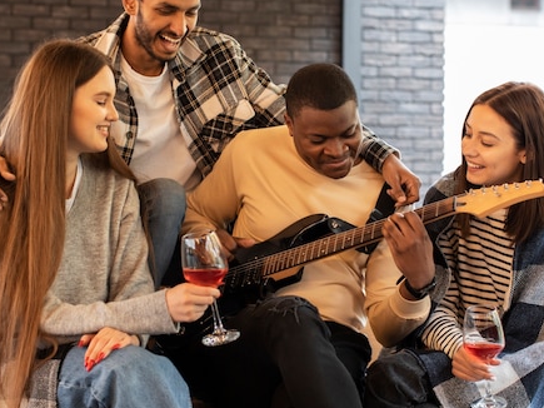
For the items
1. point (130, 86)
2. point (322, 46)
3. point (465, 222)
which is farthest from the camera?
point (322, 46)

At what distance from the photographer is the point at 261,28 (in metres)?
8.05

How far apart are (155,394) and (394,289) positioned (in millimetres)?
812

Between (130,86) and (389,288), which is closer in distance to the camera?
(389,288)

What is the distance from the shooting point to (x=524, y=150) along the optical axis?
262 cm

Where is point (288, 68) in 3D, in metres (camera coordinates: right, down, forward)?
(0.13, -1.12, 8.07)

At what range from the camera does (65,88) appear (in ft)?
8.05

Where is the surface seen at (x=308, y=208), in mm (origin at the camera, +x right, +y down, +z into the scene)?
(106, 13, 2861)

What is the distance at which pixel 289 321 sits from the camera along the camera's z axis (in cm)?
231

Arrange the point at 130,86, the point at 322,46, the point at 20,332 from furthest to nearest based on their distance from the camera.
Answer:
the point at 322,46, the point at 130,86, the point at 20,332

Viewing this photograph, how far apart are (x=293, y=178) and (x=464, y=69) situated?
7568 mm

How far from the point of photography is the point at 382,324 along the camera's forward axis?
8.49 ft

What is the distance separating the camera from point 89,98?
2.48 metres

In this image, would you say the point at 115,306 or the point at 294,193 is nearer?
the point at 115,306

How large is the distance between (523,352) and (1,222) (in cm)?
134

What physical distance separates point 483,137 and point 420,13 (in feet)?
19.9

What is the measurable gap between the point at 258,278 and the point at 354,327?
32 cm

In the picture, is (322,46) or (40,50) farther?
(322,46)

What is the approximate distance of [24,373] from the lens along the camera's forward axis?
2.23 metres

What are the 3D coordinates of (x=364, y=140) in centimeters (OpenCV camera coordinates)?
(28, -19, 294)

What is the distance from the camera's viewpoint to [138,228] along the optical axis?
2.60 meters

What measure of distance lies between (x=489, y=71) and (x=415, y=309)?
821 centimetres

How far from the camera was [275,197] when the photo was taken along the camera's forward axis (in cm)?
292
